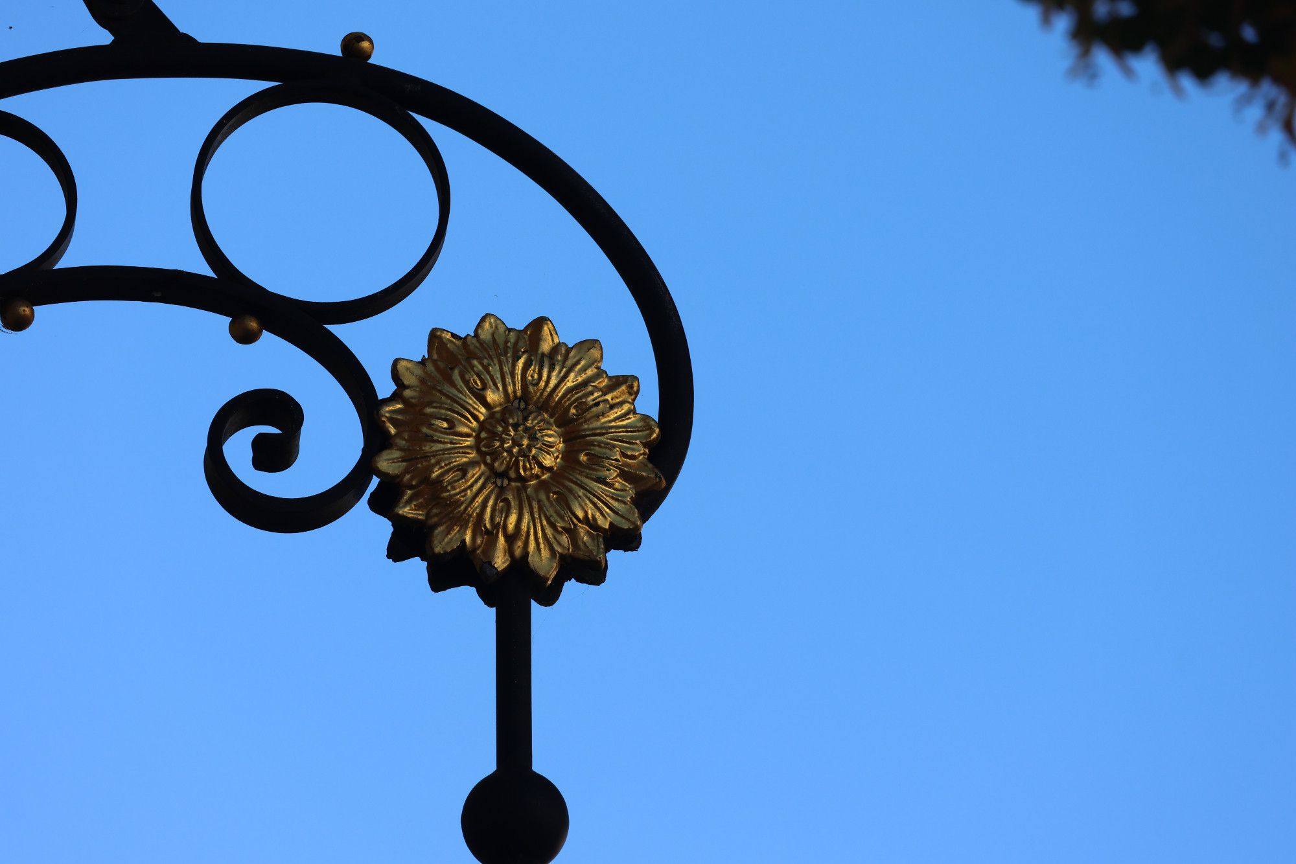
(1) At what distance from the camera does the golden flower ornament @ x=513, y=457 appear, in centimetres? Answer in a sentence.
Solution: The distance from the camera to the golden flower ornament @ x=513, y=457 is 130.4 centimetres.
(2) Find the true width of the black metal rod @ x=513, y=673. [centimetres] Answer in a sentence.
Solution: The black metal rod @ x=513, y=673 is roughly 1.7 centimetres across.
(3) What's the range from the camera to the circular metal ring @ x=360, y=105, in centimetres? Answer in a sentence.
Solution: From the viewpoint of this photo, the circular metal ring @ x=360, y=105 is 141.6 centimetres away.
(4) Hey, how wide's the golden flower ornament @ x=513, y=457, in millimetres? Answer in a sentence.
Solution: The span of the golden flower ornament @ x=513, y=457 from edge to edge is 144 millimetres.
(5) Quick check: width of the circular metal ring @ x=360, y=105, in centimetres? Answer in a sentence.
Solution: The circular metal ring @ x=360, y=105 is approximately 13.9 centimetres in width.
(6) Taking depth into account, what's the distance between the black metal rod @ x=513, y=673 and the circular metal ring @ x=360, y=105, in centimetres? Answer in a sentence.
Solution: Measured point to point, the black metal rod @ x=513, y=673 and the circular metal ring @ x=360, y=105 are 34.3 centimetres apart.
